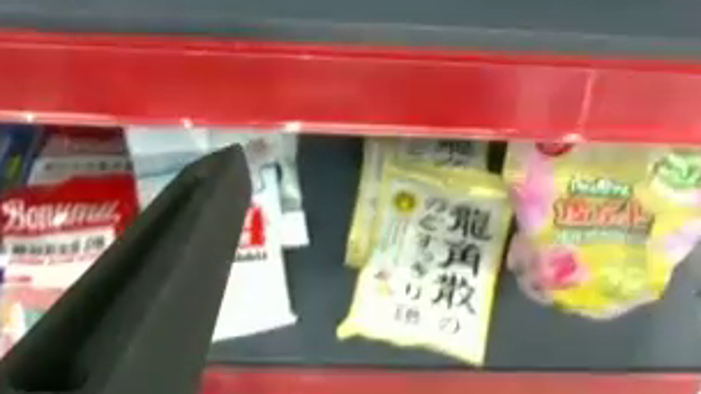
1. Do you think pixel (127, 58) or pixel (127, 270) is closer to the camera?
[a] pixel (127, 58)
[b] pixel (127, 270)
b
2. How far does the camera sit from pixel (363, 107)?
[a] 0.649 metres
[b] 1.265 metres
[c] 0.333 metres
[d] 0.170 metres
c
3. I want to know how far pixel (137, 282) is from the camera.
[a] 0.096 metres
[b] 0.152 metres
a
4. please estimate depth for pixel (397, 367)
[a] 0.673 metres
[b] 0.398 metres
a
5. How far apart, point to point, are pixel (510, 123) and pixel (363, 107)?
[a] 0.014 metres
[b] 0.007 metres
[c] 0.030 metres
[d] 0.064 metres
d
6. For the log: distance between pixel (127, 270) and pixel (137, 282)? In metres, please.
0.003 metres
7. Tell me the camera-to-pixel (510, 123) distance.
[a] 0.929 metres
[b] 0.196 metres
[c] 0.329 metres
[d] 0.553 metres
c
